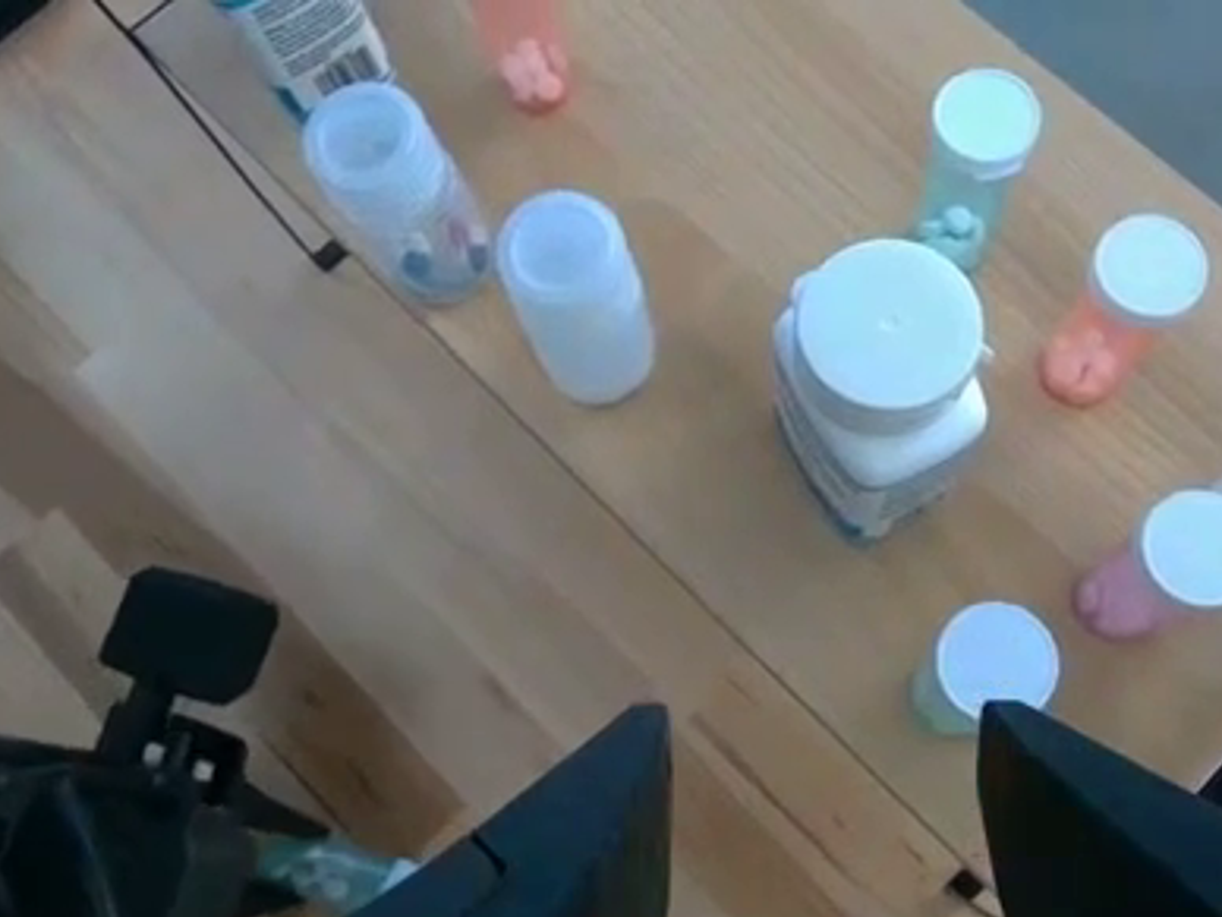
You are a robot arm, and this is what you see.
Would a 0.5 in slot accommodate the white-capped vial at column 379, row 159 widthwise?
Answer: no
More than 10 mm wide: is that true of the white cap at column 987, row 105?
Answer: yes
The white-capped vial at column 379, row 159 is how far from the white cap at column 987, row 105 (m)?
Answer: Straight line: 0.151 m.
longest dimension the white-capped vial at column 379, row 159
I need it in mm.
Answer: close to 66 mm
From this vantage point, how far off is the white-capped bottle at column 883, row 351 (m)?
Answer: It's 0.211 m away.
